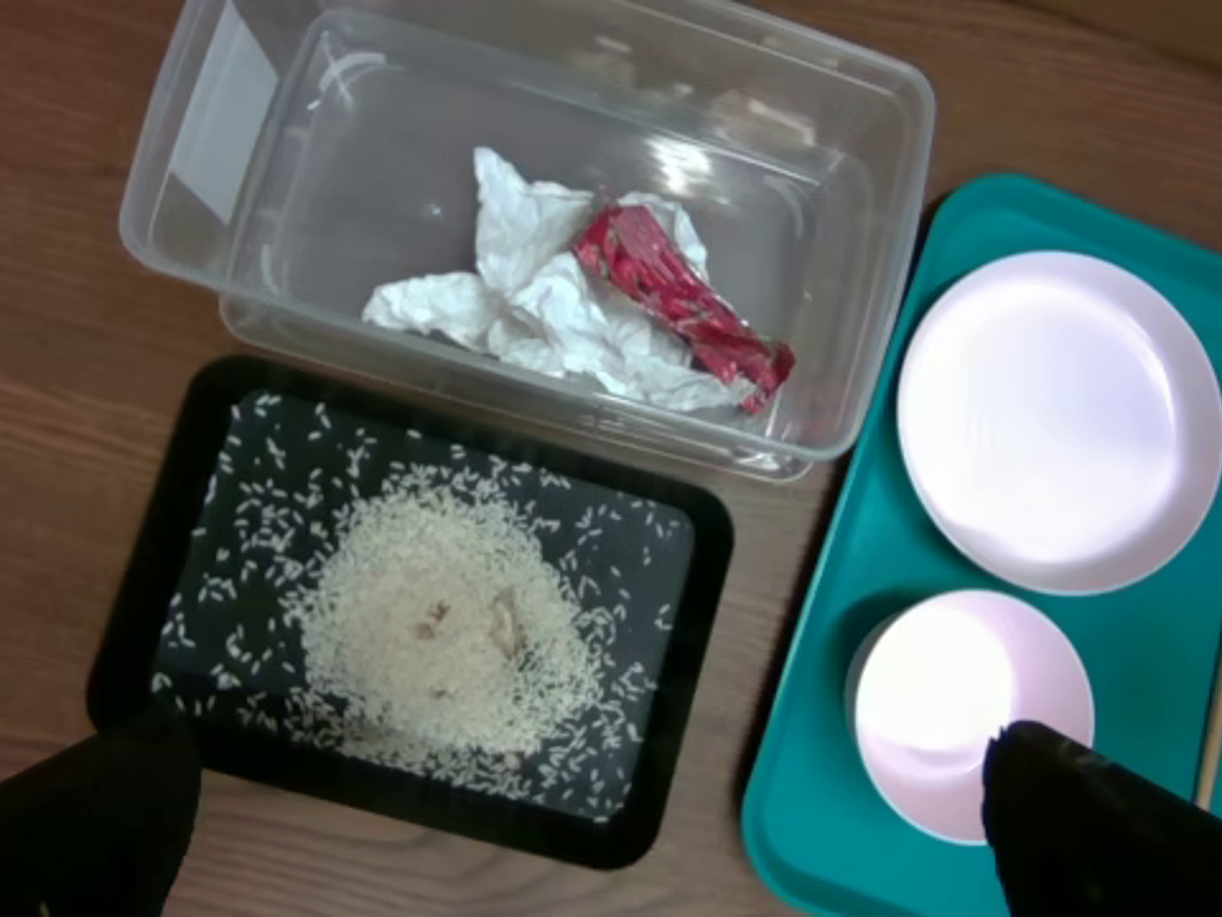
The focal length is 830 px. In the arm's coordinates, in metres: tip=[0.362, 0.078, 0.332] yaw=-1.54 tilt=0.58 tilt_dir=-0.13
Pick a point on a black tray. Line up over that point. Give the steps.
Black tray: pixel (681, 571)
Spot straight below the gripper: (521, 597)
Error right in the image ≈ 0.083 m
Error up in the image ≈ 0.013 m
Image right, in the arm's axes = (cos(yaw), sin(yaw)) = (cos(-1.54), sin(-1.54)) = (0.031, -1.000)
Image up, in the arm's axes = (-sin(yaw), cos(yaw)) = (1.000, 0.031)
Move = error right * image right + error up * image up = 0.083 * (0.031, -1.000) + 0.013 * (1.000, 0.031) = (0.016, -0.083) m
Goal = tip + move = (0.362, 0.078) + (0.016, -0.083) = (0.378, -0.005) m
Distance to move = sqrt(0.016^2 + (-0.083)^2) = 0.085 m
Lined up before moving (within 0.02 m)? 0.085 >= 0.02, so no
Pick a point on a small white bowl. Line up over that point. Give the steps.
Small white bowl: pixel (968, 666)
Spot straight below the gripper: (521, 597)
Error right in the image ≈ 0.242 m
Error up in the image ≈ -0.035 m
Image right, in the arm's axes = (cos(yaw), sin(yaw)) = (cos(-1.54), sin(-1.54)) = (0.031, -1.000)
Image up, in the arm's axes = (-sin(yaw), cos(yaw)) = (1.000, 0.031)
Move = error right * image right + error up * image up = 0.242 * (0.031, -1.000) + (-0.035) * (1.000, 0.031) = (-0.027, -0.243) m
Goal = tip + move = (0.362, 0.078) + (-0.027, -0.243) = (0.335, -0.165) m
Distance to move = sqrt((-0.027)^2 + (-0.243)^2) = 0.244 m
Lined up before moving (within 0.02 m)? 0.244 >= 0.02, so no
